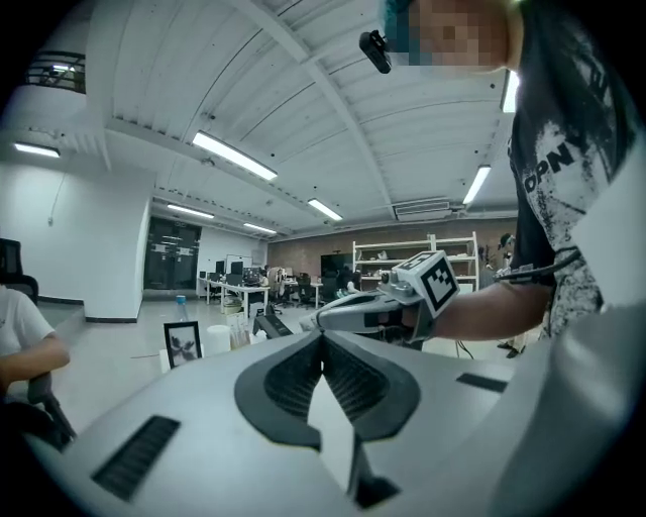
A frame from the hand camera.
What's the spatial distance between the surface at (x=348, y=256) and the surface at (x=452, y=221)?
A) 5.0 ft B) 1.2 ft C) 2.5 ft D) 10.2 ft

D)

Which would the camera see as farther away: the surface at (x=431, y=213) or the surface at (x=199, y=247)?
A) the surface at (x=431, y=213) B) the surface at (x=199, y=247)

B)

If I'm looking through this camera, how far away is the surface at (x=452, y=221)?
A) 3.0 ft B) 5.7 ft C) 10.7 ft

C)

The surface at (x=348, y=256) — depth?
A) 24.5 ft B) 14.8 ft C) 5.4 ft D) 8.9 ft

B)

What depth does the camera see the surface at (x=358, y=178) at?
A) 8.8 ft B) 5.0 ft

A)

How far are the surface at (x=419, y=271) and the surface at (x=358, y=178) from each other?
A) 9.9 ft B) 14.3 ft C) 6.8 ft

A)

Tell me the distance from the camera to the surface at (x=275, y=139).
A) 11.5 ft B) 5.8 ft

B)

Does the surface at (x=419, y=271) sit beyond the 0.3 ft mark from the camera?
A) No B) Yes

B)

